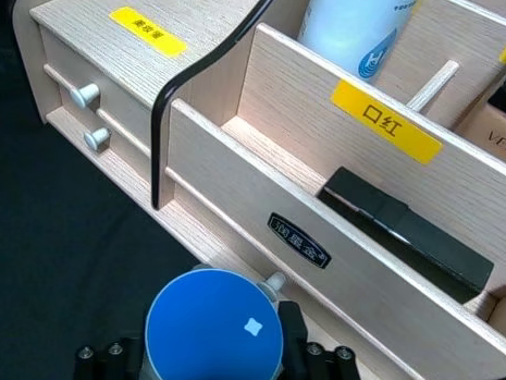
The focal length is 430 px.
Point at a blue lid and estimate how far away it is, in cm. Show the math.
Location: (212, 325)
Endpoints: (146, 336), (282, 336)
Apparent size = 282 − 146 = 136 px
Actual size ≈ 4.7 cm
Depth = focal length × actual size ÷ apparent size = 430 × 4.7 ÷ 136 = 14.9 cm
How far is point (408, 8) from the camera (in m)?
0.178
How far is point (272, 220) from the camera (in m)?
0.183
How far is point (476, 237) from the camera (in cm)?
18.1
